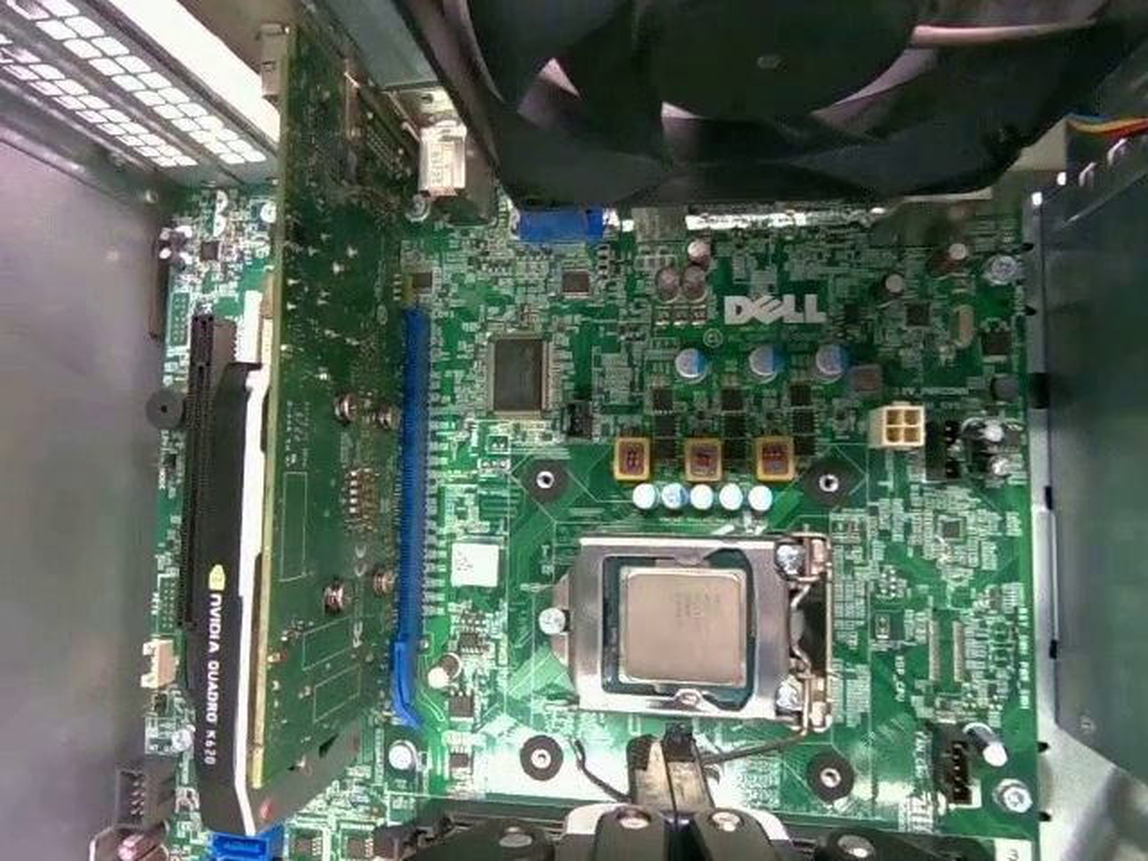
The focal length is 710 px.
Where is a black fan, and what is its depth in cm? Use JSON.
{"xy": [600, 103], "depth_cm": 12.4}
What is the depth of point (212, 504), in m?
0.13
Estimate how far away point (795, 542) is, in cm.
18.7
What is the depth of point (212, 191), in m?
0.21
